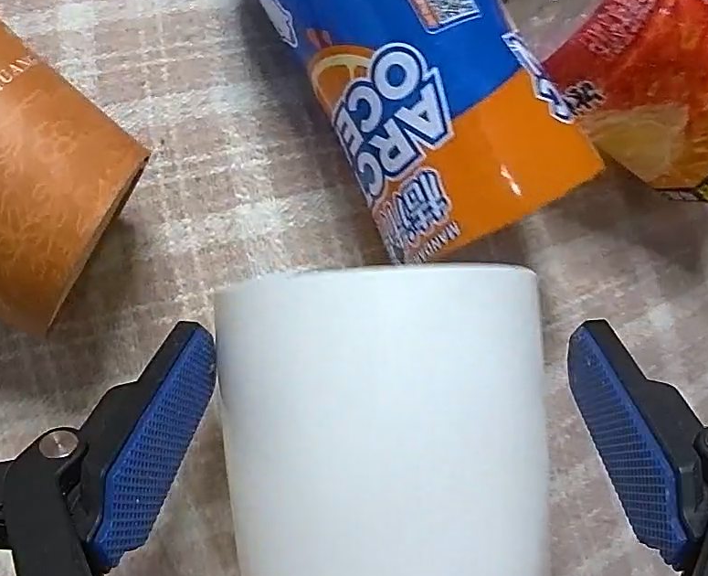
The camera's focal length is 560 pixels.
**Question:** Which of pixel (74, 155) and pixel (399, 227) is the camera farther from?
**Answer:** Pixel (399, 227)

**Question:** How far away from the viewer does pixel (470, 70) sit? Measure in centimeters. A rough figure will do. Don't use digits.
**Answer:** Twelve centimetres

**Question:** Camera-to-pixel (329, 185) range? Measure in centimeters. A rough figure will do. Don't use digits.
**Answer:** Seventeen centimetres

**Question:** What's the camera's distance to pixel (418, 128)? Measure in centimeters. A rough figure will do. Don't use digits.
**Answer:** Thirteen centimetres

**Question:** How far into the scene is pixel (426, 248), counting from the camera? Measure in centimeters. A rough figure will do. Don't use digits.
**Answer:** Fourteen centimetres

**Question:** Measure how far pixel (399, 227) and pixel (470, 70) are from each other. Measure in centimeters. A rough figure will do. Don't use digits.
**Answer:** Four centimetres

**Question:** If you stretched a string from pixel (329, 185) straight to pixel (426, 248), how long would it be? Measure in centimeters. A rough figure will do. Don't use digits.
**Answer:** Five centimetres

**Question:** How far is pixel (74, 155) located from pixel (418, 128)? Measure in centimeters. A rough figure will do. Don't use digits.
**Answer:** Eight centimetres

